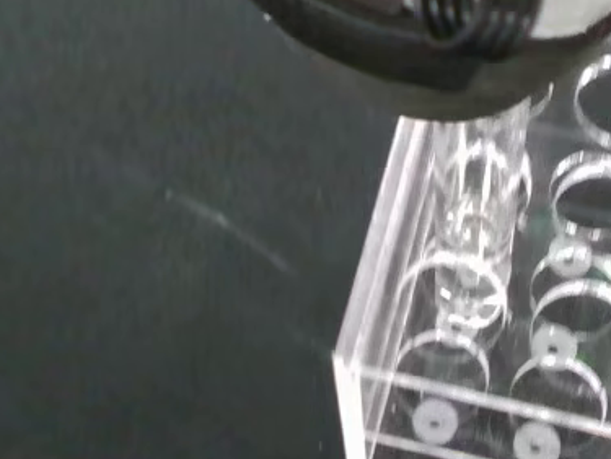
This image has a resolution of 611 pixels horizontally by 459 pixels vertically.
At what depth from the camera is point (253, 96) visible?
0.930ft

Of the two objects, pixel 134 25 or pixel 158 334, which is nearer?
pixel 158 334

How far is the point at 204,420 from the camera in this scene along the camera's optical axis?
0.24 metres

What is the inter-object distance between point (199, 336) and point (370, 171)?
0.210 ft

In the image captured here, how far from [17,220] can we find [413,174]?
12.7cm

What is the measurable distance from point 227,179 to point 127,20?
63 millimetres

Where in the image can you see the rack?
(606, 432)

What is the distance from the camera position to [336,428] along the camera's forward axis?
0.779 ft

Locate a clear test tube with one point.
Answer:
(478, 207)

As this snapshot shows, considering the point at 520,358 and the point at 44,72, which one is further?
the point at 44,72

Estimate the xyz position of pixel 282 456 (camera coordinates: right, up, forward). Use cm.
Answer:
(-0.5, -5.4, 23.5)

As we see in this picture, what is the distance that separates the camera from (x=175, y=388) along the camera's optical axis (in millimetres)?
245

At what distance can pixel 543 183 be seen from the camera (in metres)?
0.26

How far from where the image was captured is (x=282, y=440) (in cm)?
23.7

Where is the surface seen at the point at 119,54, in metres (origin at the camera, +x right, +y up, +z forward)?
(-0.053, 0.051, 0.293)

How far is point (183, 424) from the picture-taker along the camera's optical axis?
0.790 ft

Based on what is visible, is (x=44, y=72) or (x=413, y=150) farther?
(x=44, y=72)

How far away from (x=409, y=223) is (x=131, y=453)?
9.5 centimetres

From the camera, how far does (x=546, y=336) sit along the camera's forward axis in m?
0.24
